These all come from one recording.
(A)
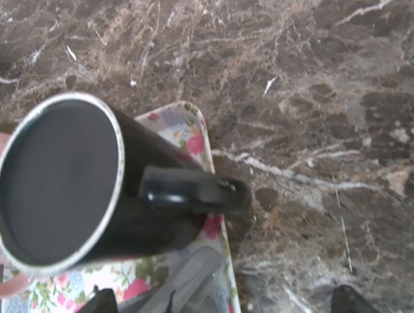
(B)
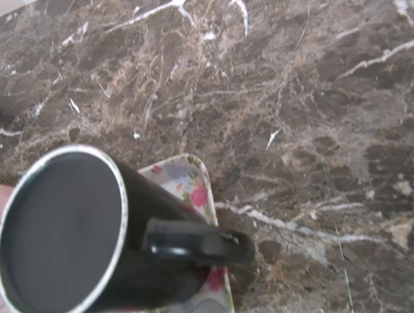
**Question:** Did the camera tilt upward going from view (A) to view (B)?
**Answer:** yes

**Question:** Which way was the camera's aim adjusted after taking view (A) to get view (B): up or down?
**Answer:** up

